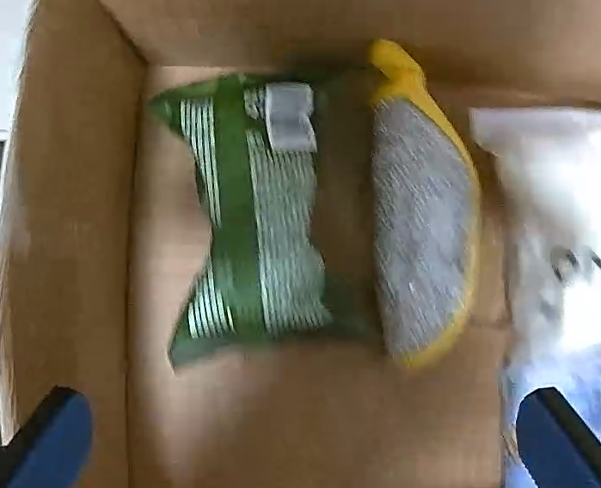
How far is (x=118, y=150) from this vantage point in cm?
21.6

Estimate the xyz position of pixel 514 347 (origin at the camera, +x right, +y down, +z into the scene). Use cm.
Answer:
(10.1, 4.9, 23.2)

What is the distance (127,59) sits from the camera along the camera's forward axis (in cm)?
21.6

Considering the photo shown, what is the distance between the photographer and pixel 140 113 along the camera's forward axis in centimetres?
23.7

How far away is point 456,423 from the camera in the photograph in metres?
0.26

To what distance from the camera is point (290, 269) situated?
20.6 cm

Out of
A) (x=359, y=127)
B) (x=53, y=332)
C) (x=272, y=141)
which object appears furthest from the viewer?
(x=359, y=127)

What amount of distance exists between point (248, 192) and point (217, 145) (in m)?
0.02

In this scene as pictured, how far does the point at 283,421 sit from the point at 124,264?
108 mm

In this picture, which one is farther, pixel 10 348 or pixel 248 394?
pixel 248 394

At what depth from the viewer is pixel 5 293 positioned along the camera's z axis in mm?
133

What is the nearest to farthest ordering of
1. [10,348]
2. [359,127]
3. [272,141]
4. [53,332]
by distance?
[10,348] < [53,332] < [272,141] < [359,127]

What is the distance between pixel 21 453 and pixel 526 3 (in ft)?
0.66

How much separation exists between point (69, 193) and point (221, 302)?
0.240ft

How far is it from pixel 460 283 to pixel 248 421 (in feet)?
0.40

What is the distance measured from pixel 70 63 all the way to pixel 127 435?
176 millimetres

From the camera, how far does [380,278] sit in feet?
0.77

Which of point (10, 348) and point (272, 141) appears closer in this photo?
point (10, 348)

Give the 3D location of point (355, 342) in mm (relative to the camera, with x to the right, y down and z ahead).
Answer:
(26, 47, 250)

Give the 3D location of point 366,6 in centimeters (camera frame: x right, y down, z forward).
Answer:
(2.5, -8.8, 18.1)

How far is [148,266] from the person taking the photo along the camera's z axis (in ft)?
0.79

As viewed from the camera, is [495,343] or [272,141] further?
[495,343]

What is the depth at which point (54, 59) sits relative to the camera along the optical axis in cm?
15.3
